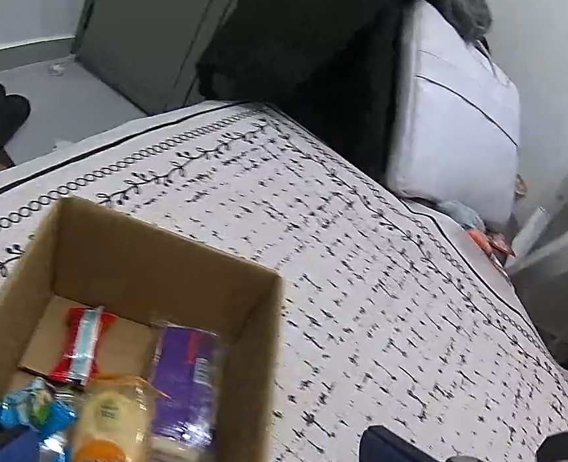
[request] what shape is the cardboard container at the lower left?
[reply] rectangular, open at the top
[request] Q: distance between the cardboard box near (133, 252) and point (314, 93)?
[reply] about 0.430 m
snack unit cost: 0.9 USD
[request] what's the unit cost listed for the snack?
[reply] The listed unit cost is 0.9 USD.
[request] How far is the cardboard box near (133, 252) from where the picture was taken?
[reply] about 0.307 m
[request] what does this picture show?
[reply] A wrist-camera view of an open cardboard box with colourful wrapped items in it, on a white patterned cloth.
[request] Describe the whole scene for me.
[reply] An open cardboard box holding several small packaged items sits at the lower left on a white surface with a dark leafy pattern. Behind it there's a big black item next to a white, pillow-like bundle. A grey floor and a dark panel show at the top left, and parts of dark gripper fingers show along the bottom edge.
